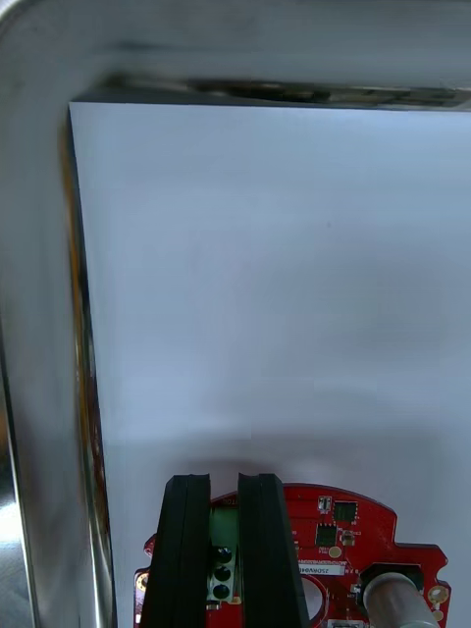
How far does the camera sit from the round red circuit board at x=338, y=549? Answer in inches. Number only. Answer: 5
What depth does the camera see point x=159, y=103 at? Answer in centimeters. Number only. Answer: 10
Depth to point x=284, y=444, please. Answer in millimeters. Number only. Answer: 127
